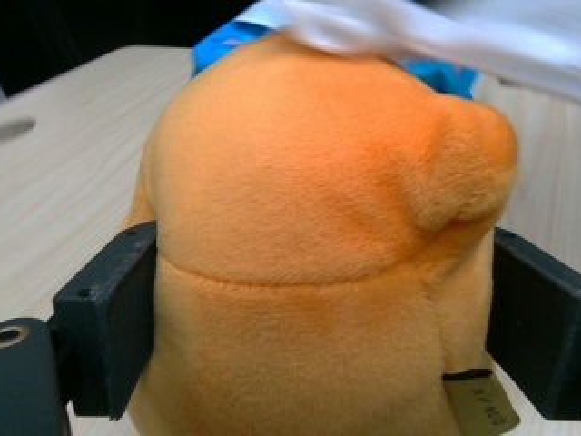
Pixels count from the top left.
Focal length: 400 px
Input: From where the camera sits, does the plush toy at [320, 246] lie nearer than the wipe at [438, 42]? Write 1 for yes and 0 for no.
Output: 1
